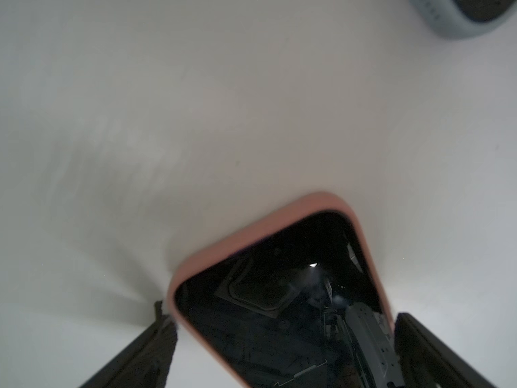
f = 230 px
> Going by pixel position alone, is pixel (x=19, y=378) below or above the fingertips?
below
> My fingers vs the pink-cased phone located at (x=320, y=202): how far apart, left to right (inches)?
right by 0.5
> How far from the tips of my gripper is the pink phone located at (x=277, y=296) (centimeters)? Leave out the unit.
1.5
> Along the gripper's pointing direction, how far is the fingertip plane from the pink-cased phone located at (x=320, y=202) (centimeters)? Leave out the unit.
1.0
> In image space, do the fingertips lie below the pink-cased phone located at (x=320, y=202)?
yes
